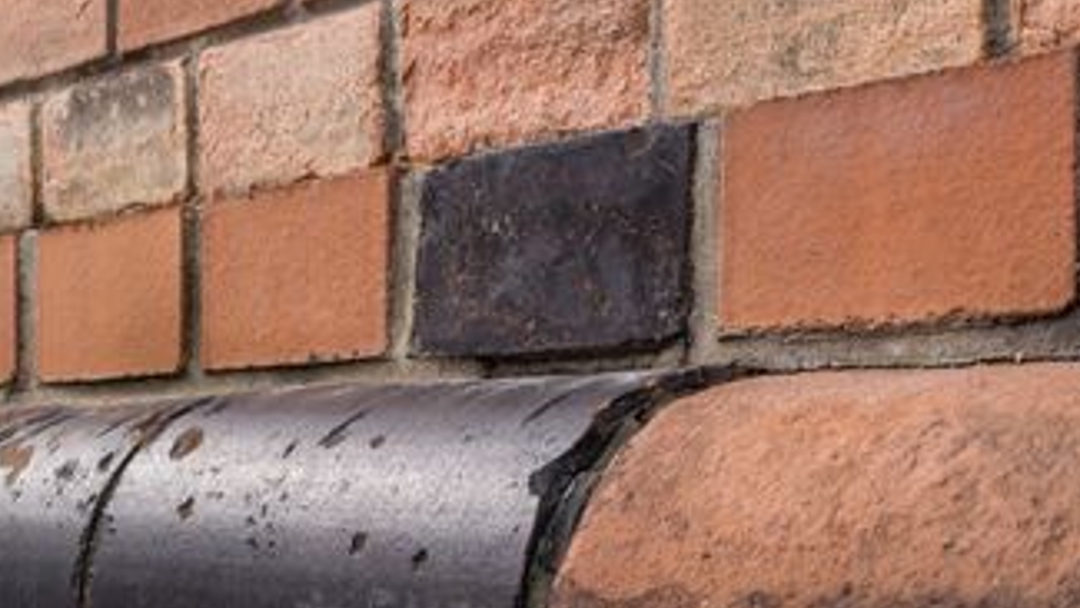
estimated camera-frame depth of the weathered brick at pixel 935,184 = 82.4 cm
